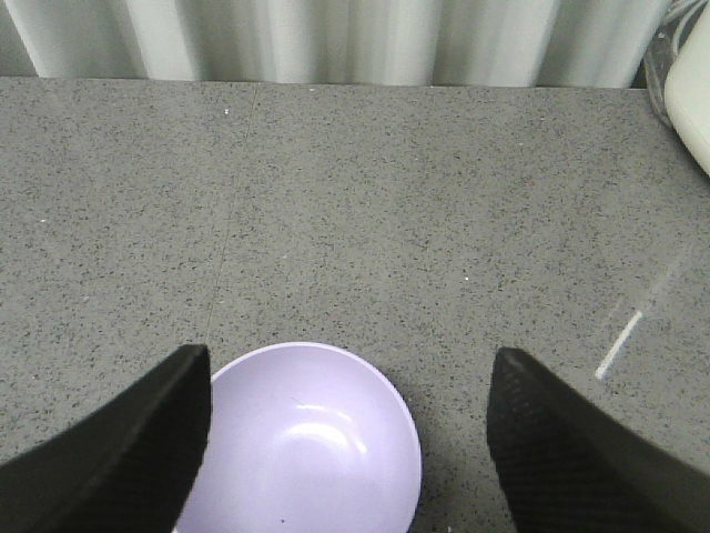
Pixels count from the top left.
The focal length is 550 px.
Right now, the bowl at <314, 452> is 23.9cm from the gripper tips.
